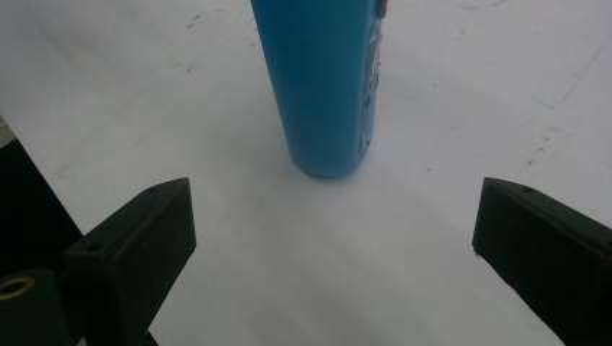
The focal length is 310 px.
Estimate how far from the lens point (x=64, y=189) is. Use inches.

around 10.6 inches

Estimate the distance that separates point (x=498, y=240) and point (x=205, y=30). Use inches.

around 13.8 inches

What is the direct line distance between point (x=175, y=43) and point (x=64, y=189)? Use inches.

around 7.2 inches

